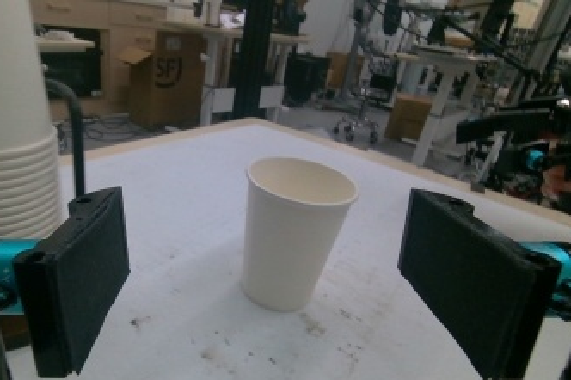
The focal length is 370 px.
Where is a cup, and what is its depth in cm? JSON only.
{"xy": [296, 231], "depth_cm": 22.3}
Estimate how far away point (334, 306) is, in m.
0.272
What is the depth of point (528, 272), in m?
0.061
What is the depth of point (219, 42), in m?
2.209
